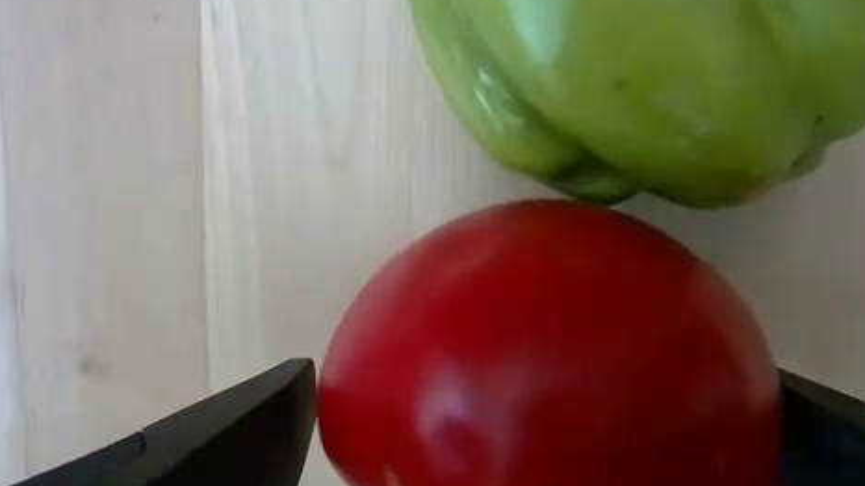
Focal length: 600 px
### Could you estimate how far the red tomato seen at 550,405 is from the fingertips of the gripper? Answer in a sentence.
From the end effector fingertips to the red tomato seen at 550,405 it is 3.7 cm.

